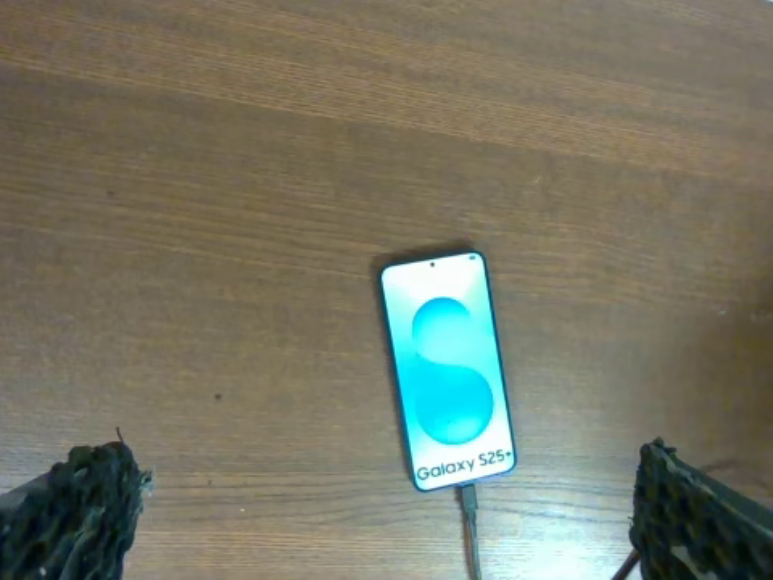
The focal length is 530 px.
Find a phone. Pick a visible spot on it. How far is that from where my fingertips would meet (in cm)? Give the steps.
Where the fingertips would meet: pixel (392, 476), depth ≈ 9.5 cm
Phone: pixel (437, 300), depth ≈ 35.9 cm
Ahead = object depth − fingertip depth = 35.9 − 9.5 = 26.4 cm
Right of the fingertips ≈ 2.8 cm
Down from the fingertips ≈ -2.8 cm
Distance = √(ahead² + right² + down²) = √(26.4² + 2.8² + (-2.8)²) = 26.7 cm
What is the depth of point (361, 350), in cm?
36.0
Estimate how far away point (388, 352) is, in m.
0.363
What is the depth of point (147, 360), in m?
0.335
